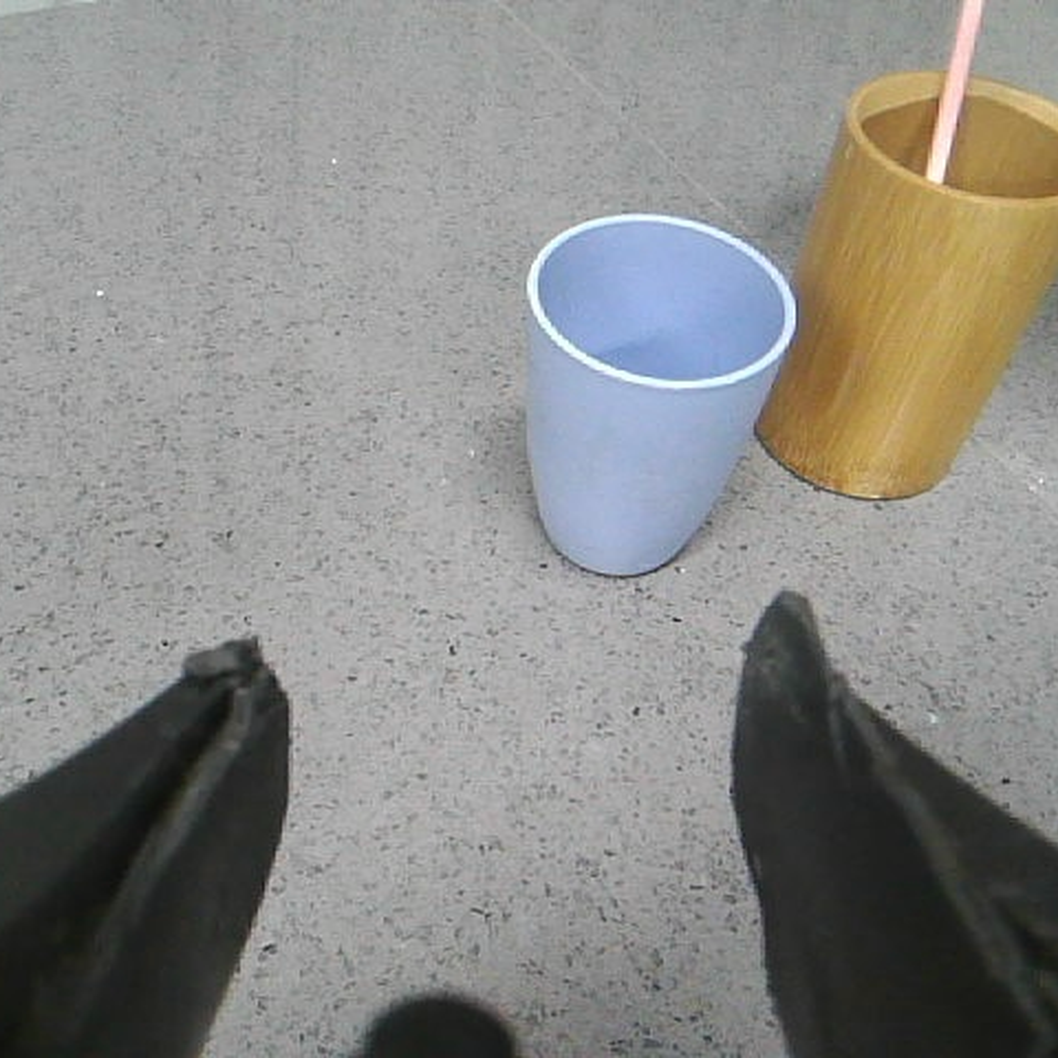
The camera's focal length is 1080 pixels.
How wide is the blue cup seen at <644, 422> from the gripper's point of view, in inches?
2.8 inches.

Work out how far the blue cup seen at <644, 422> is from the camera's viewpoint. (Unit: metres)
0.300 metres.

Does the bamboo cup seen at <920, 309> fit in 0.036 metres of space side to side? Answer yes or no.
No.

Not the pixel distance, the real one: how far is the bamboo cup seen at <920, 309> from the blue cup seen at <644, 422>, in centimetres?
11.0 centimetres.

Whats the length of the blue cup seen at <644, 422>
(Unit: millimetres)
114 millimetres.

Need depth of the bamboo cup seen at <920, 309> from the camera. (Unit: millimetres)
346 millimetres.

